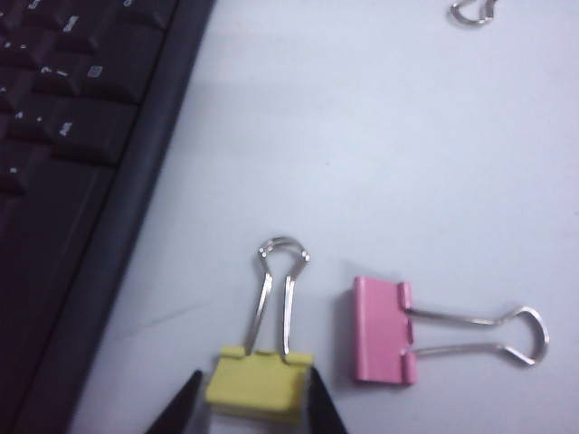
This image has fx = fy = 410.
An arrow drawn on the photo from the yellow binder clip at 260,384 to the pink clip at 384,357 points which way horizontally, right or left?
right

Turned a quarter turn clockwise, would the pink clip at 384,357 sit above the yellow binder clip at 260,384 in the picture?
no

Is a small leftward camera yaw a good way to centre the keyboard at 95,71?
yes

